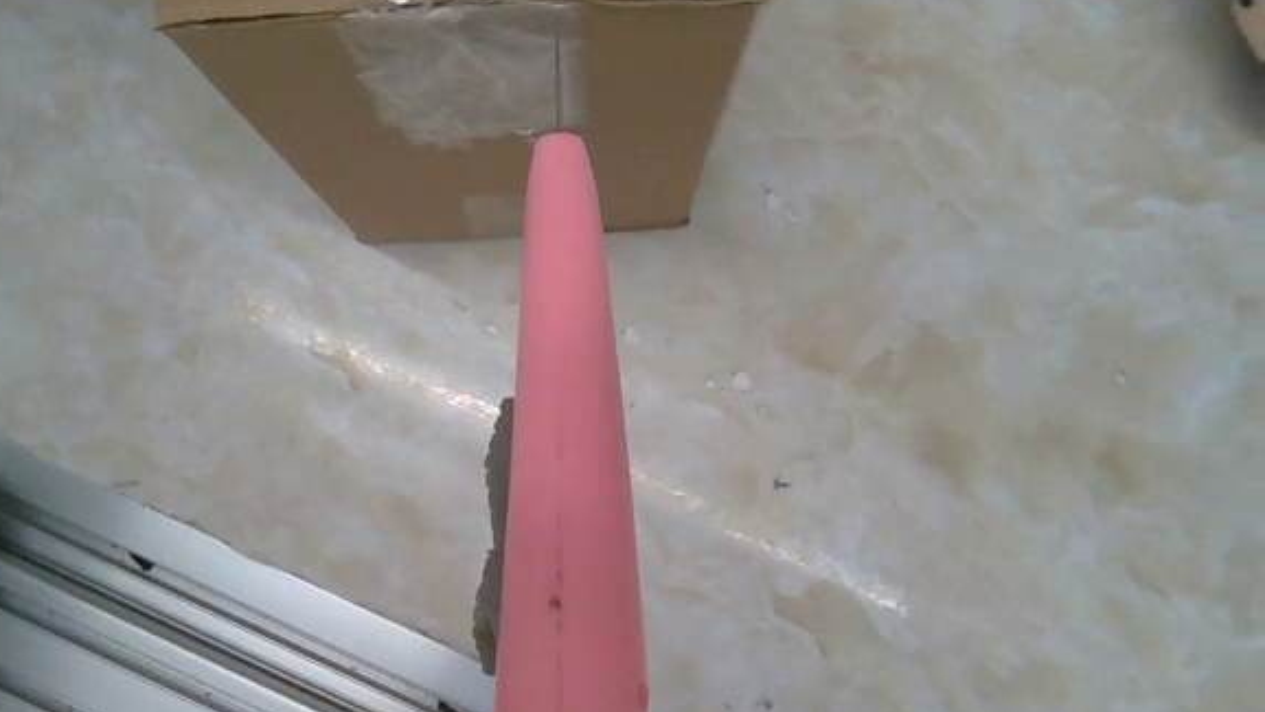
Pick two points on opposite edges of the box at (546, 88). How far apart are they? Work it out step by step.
True size: about 12.5 cm
Edge pixels: (220, 88), (726, 88)
Size in the image = 726 - 220 = 506 px
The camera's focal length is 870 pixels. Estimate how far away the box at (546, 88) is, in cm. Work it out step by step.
Depth = focal length * true size / size in the image = 870 * 12.5 / 506 = 21.5 cm
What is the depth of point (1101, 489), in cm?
34.0
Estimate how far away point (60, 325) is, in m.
0.349
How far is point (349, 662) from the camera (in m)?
0.342
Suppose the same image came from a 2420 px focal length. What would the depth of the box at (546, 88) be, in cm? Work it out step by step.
Depth = focal length * true size / size in the image = 2420 * 12.5 / 506 = 59.8 cm
